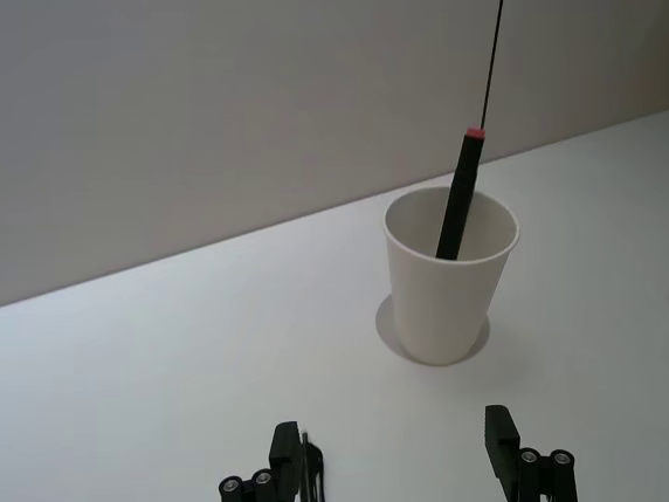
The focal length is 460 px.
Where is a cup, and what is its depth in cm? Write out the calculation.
Location: (441, 297)
Edges: (387, 251), (492, 294)
Apparent size = sqrt((492 - 387)^2 + (294 - 251)^2) = 113 px
True size ≈ 7.2 cm
Depth = focal length * true size / apparent size = 460 * 7.2 / 113 = 29.3 cm
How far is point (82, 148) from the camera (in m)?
0.346
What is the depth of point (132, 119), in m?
0.352
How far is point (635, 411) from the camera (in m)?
0.312
